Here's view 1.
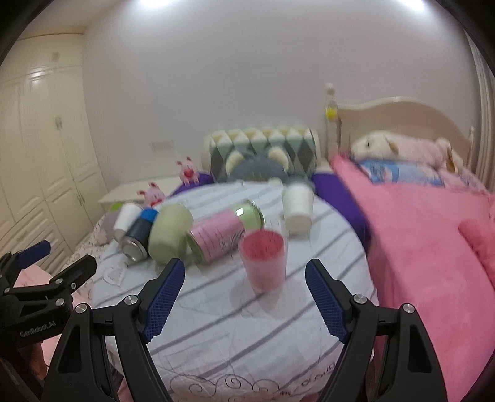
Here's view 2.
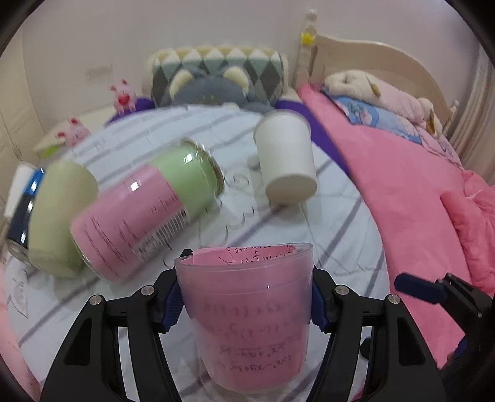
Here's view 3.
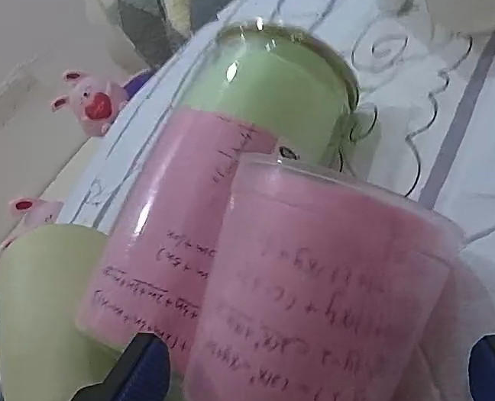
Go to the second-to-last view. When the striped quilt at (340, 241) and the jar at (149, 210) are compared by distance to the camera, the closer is the jar.
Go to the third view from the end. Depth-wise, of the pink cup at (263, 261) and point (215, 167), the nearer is the pink cup at (263, 261).
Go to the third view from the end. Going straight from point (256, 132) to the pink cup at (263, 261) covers 42.5 inches.
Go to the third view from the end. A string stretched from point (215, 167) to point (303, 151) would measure 21.4 inches.
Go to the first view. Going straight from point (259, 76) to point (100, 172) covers 72.1 inches.
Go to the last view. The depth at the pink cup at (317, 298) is 3.8 inches.
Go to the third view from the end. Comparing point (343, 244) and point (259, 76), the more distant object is point (259, 76).
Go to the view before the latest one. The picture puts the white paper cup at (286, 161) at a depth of 6.6 inches.
